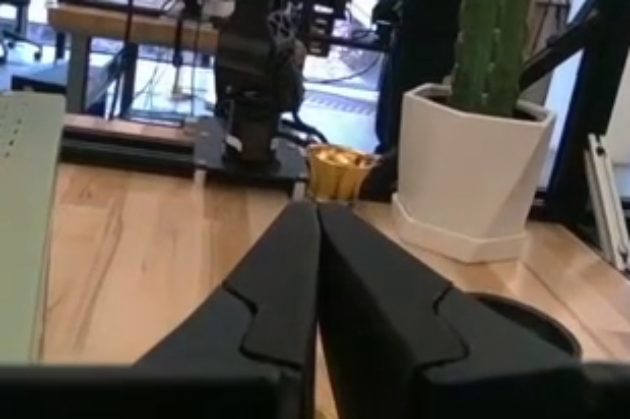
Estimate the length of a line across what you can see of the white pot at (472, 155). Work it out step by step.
Physical size ≈ 13.0 cm
Edge pixels: (399, 162), (534, 190)
Apparent size = √((534 - 399)² + (190 - 162)²) = 138 px
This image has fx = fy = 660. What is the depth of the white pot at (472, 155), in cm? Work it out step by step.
Distance from the camera = focal length × physical size / apparent size = 660 × 13.0 / 138 = 62.2 cm
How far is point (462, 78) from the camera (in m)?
0.636
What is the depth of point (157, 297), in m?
0.484
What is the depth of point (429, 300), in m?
0.070
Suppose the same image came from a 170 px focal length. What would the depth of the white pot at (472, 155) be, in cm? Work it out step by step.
Distance from the camera = focal length × physical size / apparent size = 170 × 13.0 / 138 = 16.0 cm
